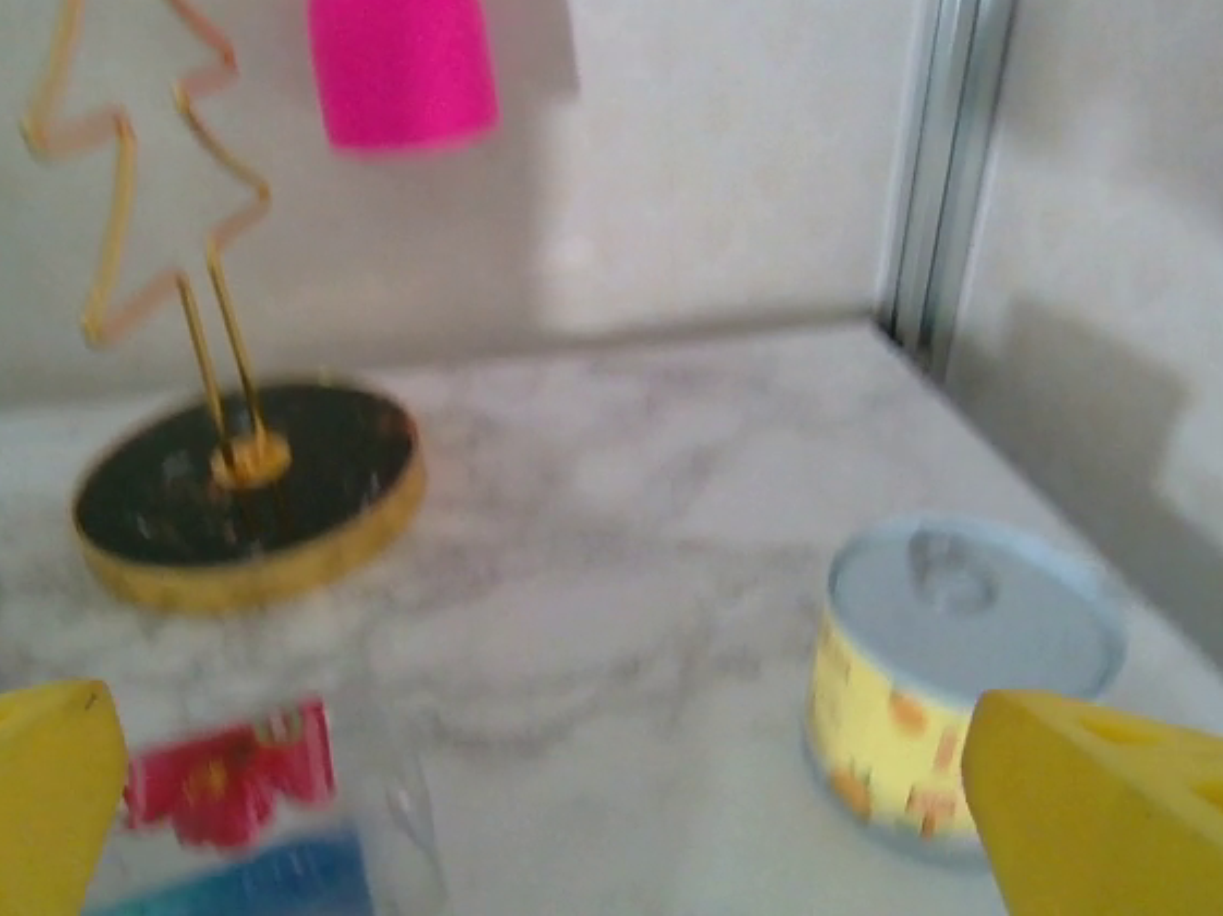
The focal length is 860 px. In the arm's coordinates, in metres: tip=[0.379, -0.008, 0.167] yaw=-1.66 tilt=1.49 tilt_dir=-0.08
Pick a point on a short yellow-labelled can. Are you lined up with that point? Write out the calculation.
Short yellow-labelled can: pixel (958, 688)
Going straight down, the gripper lands: below the picture
Error right in the picture ≈ 0.095 m
Error up in the picture ≈ 0.087 m
Picture right, in the arm's axes = (cos(yaw), sin(yaw)) = (cos(-1.66), sin(-1.66)) = (-0.089, -0.996)
Picture up, in the arm's axes = (-sin(yaw), cos(yaw)) = (0.996, -0.089)
Move = error right × picture right + error up × picture up = 0.095 × (-0.089, -0.996) + 0.087 × (0.996, -0.089) = (0.078, -0.102) m
Goal = tip + move = (0.379, -0.008) + (0.078, -0.102) = (0.457, -0.110) m
Distance to move = √(0.078² + (-0.102)²) = 0.128 m
Lined up (within 0.02 m)? 0.128 ≥ 0.02, so no
